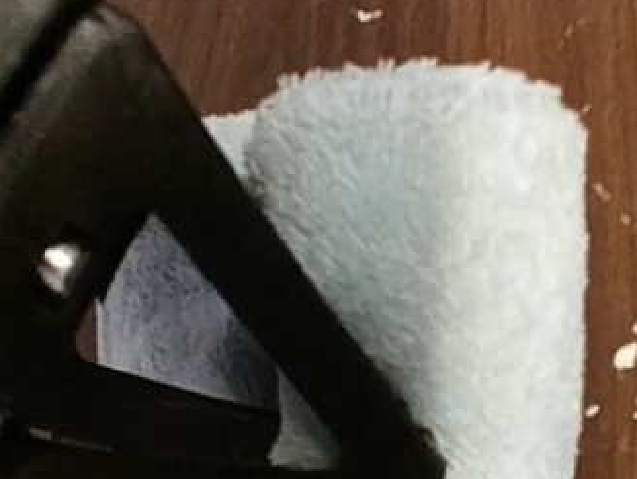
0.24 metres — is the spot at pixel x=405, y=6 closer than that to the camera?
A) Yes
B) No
A
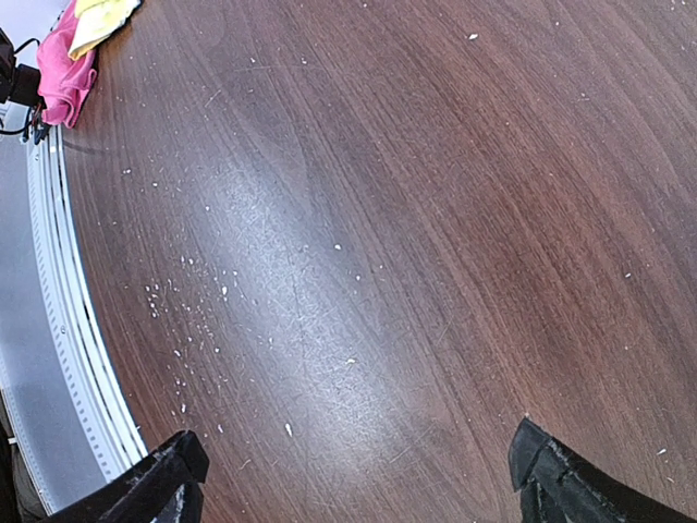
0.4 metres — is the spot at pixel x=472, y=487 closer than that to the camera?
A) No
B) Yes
B
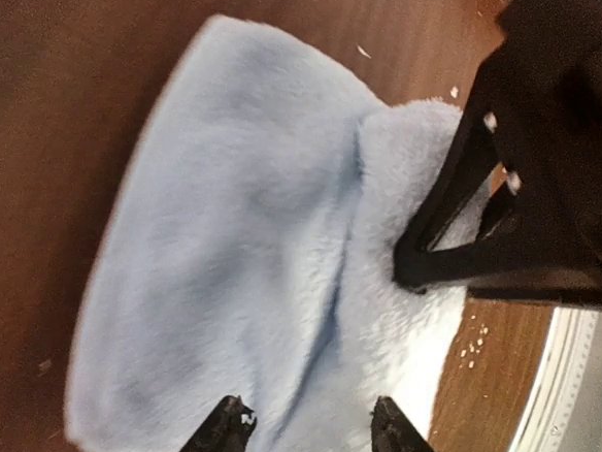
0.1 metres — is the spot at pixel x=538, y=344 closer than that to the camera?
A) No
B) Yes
A
